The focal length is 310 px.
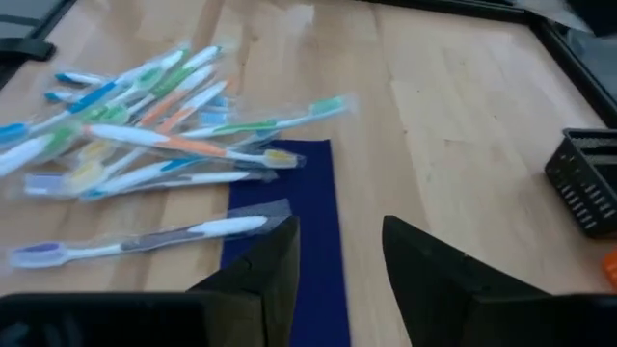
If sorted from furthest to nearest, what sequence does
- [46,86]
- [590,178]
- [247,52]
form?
[247,52] → [46,86] → [590,178]

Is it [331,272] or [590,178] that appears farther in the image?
[590,178]

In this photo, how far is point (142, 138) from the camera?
26.0 centimetres

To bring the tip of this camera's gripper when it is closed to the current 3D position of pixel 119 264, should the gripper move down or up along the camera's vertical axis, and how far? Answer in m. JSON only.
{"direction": "down", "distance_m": 0.048}

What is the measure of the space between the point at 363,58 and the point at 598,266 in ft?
1.13

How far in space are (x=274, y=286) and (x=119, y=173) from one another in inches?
9.64

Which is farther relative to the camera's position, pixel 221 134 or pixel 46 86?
pixel 46 86

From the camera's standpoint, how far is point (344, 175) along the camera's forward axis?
1.010 feet

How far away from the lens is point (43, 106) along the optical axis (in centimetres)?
30.1

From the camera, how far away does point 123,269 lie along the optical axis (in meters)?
0.23

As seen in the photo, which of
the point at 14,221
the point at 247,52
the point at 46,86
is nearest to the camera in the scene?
the point at 14,221

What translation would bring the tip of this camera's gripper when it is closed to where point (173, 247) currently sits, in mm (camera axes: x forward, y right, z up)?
(133, -117, -38)

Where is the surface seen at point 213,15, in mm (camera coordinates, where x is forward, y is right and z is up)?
(436, -135, 224)

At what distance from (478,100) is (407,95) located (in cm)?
10.2

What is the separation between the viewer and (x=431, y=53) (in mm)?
462

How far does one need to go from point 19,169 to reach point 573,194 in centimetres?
50.8

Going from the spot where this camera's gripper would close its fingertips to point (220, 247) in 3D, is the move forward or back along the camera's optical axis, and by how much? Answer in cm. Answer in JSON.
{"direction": "forward", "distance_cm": 13.9}

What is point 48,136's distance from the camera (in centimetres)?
25.1

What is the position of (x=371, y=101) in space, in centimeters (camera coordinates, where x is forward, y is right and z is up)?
(37.8, 7.5, 8.9)

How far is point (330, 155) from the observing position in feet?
1.04

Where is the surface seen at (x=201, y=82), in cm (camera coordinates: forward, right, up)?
(33.8, -11.7, 10.1)

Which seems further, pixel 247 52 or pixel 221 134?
pixel 247 52

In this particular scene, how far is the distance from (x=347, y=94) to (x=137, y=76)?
0.746 ft

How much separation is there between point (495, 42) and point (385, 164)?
36.0 cm

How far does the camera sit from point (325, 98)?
14.53 inches

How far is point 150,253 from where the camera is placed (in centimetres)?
23.7

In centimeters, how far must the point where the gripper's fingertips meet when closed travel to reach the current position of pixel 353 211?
18.0
